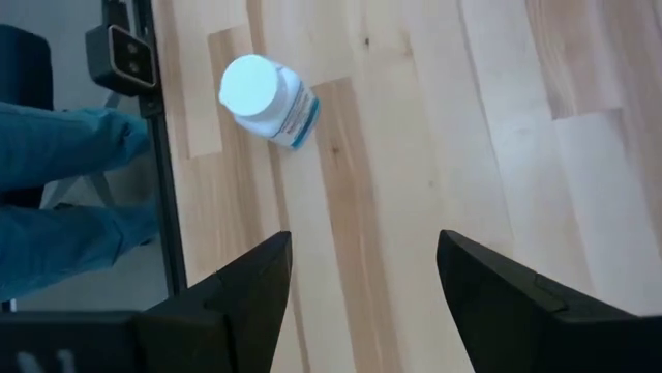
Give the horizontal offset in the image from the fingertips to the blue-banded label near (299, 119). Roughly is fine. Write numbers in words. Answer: four centimetres to the left
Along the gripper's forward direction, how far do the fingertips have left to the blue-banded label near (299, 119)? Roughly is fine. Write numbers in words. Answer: sixteen centimetres
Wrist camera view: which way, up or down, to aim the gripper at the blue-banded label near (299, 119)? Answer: up
